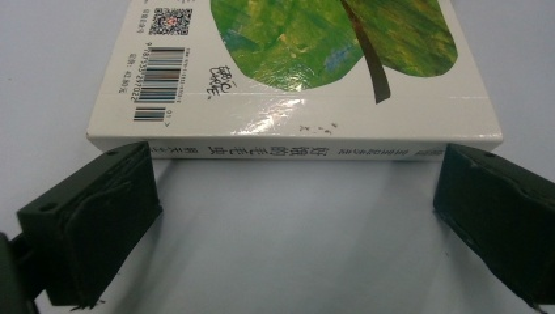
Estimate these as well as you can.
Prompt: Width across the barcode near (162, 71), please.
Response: 1.1 cm

